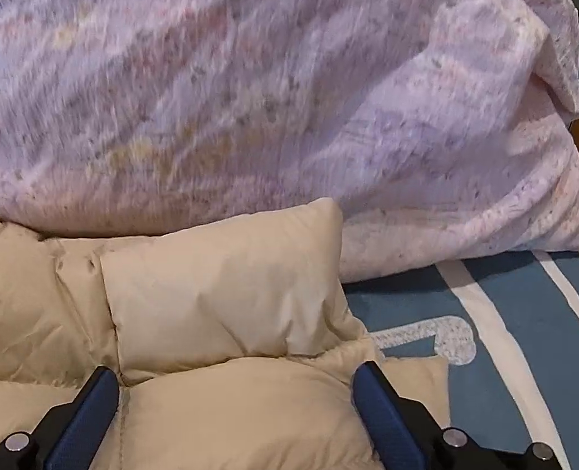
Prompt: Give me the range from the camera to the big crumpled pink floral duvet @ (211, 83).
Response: I'd say 12.4 centimetres.

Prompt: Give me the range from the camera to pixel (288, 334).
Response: I'd say 11.3 centimetres.

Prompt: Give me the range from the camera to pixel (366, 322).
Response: I'd say 17.2 centimetres.

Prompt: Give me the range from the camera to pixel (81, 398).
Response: I'd say 7.6 centimetres.

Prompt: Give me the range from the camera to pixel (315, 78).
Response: I'd say 13.1 centimetres.

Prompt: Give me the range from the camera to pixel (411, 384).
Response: I'd say 11.7 centimetres.

